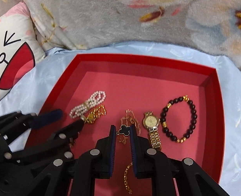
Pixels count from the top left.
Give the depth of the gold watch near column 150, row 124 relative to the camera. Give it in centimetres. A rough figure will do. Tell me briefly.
16 cm or so.
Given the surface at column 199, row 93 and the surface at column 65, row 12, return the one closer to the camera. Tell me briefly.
the surface at column 199, row 93
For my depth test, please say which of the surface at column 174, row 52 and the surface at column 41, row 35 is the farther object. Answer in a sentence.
The surface at column 41, row 35 is deeper.
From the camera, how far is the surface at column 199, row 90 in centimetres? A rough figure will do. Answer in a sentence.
It's roughly 17 cm from the lens.
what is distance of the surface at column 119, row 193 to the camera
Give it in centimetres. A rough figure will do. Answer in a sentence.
It's roughly 12 cm from the lens.
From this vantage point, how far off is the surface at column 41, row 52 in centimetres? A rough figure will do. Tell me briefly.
About 36 cm from the camera.
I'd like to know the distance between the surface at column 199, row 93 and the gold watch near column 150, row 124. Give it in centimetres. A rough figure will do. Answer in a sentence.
That's roughly 10 cm.
